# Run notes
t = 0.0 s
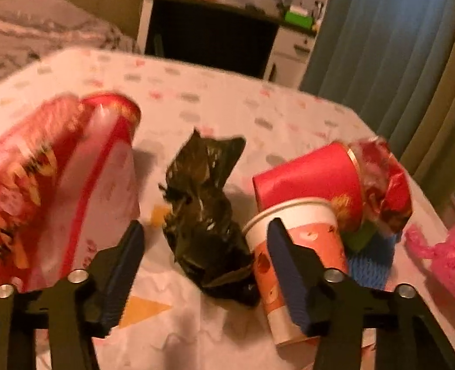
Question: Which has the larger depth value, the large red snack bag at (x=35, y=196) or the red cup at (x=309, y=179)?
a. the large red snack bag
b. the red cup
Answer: b

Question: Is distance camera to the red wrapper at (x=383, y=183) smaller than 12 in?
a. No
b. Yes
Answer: b

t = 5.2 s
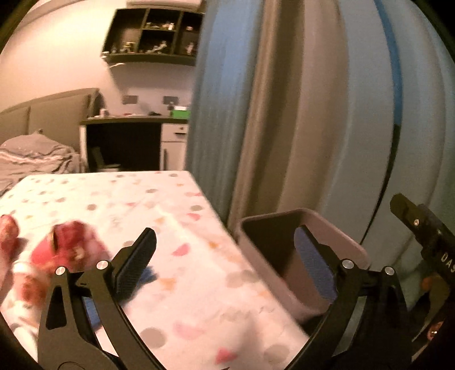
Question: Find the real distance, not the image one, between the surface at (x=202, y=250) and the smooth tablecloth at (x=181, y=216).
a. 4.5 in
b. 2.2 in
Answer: a

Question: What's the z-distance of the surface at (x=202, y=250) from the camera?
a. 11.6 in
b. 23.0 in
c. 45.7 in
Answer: a

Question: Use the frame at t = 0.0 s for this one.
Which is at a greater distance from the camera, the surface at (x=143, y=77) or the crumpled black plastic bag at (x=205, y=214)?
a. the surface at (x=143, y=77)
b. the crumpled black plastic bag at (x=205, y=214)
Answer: a

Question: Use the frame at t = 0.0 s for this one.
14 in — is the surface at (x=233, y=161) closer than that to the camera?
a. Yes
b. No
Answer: a

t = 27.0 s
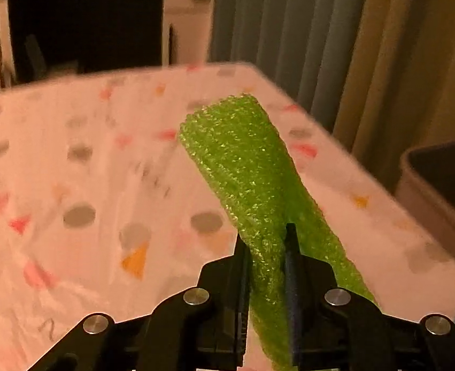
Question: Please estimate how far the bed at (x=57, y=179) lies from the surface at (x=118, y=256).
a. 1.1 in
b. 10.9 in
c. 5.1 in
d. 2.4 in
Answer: c

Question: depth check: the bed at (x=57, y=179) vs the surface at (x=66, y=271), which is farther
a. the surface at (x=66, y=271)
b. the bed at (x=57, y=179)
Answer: b

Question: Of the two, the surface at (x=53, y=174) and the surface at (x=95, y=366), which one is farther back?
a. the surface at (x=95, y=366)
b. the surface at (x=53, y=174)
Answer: b

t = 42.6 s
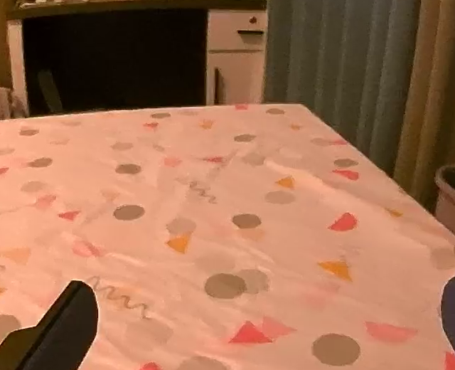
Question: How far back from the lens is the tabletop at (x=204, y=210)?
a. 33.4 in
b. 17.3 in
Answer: b

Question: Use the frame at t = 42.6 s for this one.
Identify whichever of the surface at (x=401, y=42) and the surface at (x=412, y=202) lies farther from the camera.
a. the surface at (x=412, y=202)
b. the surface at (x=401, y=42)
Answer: b

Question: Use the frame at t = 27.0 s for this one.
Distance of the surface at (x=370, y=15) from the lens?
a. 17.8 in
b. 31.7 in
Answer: a

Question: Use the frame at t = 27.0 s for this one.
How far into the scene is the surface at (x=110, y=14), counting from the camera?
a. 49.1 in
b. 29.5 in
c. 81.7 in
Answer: a

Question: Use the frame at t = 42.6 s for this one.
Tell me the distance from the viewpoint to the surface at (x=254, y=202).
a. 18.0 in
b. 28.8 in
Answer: a

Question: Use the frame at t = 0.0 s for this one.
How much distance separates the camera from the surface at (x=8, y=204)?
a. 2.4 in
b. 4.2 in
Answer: b

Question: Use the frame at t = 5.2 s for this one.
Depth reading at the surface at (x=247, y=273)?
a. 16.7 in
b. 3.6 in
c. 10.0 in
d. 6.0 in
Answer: c

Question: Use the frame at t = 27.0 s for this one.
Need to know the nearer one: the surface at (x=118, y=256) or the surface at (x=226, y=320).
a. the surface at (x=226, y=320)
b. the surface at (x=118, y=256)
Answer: a

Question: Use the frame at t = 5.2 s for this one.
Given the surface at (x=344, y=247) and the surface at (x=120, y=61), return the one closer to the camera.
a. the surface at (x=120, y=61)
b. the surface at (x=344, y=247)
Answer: b

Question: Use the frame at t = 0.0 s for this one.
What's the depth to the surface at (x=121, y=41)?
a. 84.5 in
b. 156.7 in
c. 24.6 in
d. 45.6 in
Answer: d

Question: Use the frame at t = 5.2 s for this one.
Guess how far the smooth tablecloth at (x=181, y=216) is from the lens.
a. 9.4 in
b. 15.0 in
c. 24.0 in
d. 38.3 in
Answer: b

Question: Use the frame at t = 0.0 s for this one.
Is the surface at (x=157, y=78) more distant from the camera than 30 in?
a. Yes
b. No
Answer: b

